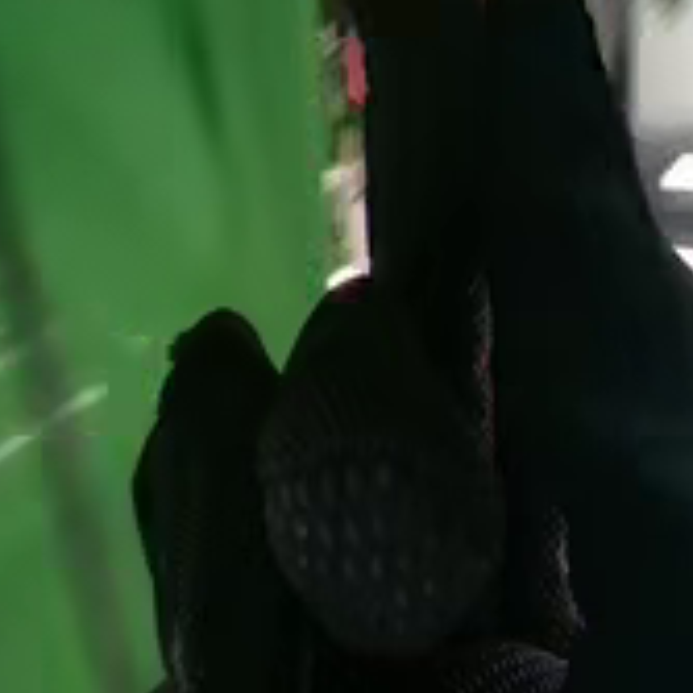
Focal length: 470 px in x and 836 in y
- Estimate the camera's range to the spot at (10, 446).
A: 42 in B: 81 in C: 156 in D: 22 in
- A
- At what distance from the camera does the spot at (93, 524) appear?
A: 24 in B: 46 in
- B
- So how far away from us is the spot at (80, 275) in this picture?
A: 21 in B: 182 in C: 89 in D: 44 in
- D
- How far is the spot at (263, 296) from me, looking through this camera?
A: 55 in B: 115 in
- A
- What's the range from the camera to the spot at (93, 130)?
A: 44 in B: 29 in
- A
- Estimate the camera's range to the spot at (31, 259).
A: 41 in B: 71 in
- A
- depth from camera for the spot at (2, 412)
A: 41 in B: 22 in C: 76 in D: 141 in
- A
